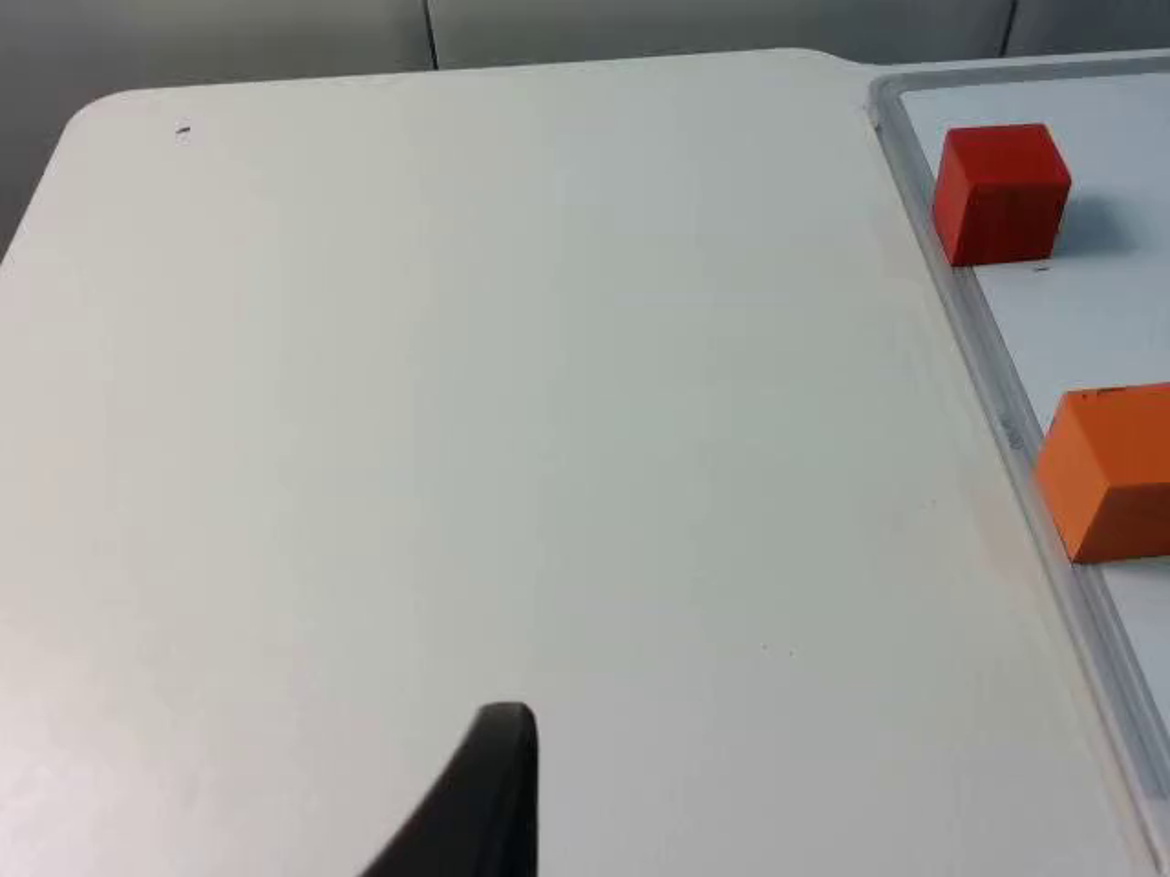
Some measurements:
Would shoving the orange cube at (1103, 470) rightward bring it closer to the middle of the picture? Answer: no
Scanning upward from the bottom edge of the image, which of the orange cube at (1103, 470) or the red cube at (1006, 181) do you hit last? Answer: the red cube
